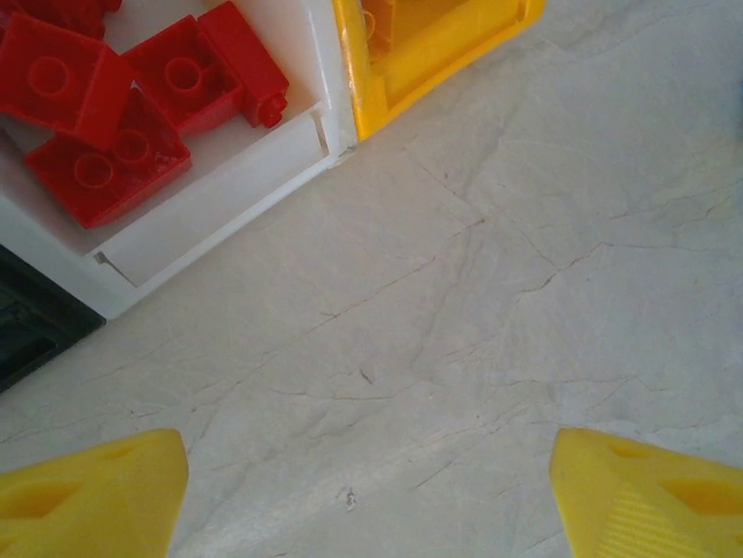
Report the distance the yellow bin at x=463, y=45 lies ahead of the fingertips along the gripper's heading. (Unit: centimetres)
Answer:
about 16.0 cm
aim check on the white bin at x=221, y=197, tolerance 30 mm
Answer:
no
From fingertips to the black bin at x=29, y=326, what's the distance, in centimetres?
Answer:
about 12.6 cm
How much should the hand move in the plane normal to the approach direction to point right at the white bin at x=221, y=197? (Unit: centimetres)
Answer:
5.3 cm to the left, 2.7 cm up
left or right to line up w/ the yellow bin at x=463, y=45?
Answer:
right
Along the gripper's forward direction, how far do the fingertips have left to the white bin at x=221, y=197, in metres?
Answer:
about 0.094 m
